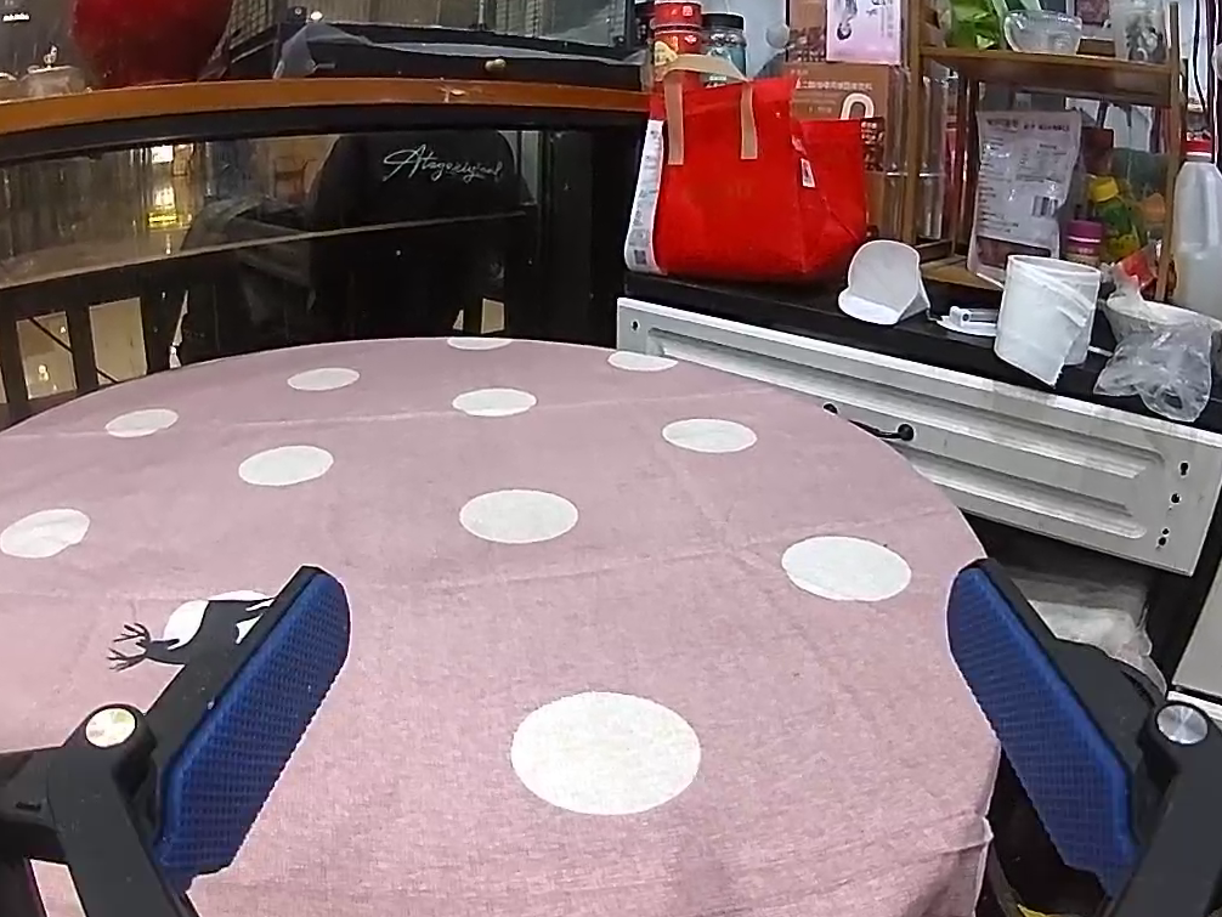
sensor-to-red vase @ column 152, row 6 distance - 696 mm.
the red bag @ column 759, row 198 - width - 276 mm.
dist the red vase @ column 152, row 6 to the red bag @ column 759, row 198 - 816 mm.
